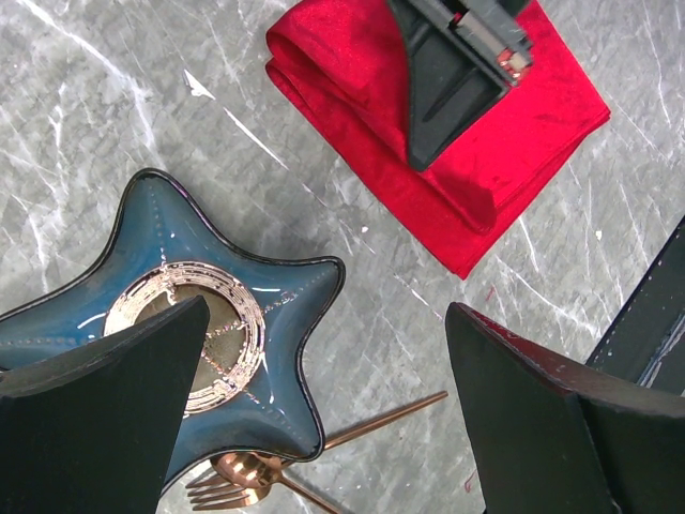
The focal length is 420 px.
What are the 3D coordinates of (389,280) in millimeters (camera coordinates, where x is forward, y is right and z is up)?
(344, 39, -17)

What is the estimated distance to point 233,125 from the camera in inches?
12.09

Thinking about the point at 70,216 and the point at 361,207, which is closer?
the point at 70,216

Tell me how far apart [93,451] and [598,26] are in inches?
20.34

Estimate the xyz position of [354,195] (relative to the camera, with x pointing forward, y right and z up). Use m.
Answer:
(0.335, 0.011, 0.051)

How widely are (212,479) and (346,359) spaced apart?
130 mm

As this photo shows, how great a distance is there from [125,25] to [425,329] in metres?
0.319

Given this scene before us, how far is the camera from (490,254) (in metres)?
0.372

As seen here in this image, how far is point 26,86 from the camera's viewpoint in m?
0.269

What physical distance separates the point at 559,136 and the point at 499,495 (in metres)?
0.373

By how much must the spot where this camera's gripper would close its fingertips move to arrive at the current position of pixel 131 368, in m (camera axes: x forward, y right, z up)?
(-0.053, -0.043, -0.008)

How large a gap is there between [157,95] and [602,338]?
0.451 meters

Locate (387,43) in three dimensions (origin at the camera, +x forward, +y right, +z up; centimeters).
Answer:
(32.2, 3.6, 16.7)

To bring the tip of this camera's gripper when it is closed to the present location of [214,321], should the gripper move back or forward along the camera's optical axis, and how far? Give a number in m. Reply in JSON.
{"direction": "forward", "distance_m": 0.147}

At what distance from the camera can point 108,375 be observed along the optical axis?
0.088m

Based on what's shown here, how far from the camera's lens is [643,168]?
1.393 ft

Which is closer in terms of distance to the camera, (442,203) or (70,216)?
(70,216)

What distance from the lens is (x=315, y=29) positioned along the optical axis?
30.3 centimetres

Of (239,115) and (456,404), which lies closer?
(239,115)

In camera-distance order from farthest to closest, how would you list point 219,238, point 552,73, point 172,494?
point 552,73, point 172,494, point 219,238

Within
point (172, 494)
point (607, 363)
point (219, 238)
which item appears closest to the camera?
point (219, 238)

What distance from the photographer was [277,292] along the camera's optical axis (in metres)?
0.295

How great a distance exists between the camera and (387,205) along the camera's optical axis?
1.115 feet

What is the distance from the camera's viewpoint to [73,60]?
0.907 ft

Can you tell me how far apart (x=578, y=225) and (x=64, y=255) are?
17.02 inches

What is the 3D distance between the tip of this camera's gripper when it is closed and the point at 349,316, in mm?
188

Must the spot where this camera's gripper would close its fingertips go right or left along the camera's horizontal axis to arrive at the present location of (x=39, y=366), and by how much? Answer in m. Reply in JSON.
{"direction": "left", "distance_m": 0.055}
